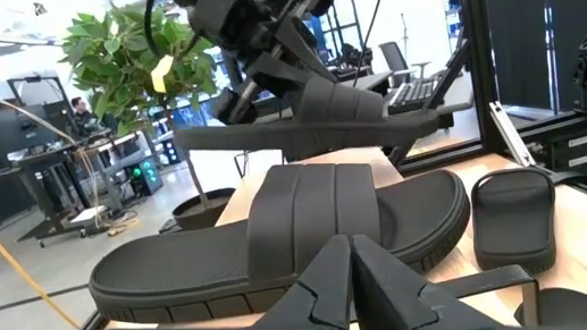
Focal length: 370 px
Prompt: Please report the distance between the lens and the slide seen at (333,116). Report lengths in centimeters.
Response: about 34.4 centimeters

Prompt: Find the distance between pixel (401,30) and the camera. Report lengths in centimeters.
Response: about 406.3 centimeters

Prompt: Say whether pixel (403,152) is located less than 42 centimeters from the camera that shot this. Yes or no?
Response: no

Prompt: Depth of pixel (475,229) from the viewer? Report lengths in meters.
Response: about 0.455 meters

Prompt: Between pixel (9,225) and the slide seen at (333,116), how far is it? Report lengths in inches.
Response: about 205.6 inches

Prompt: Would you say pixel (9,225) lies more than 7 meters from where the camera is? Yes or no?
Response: no

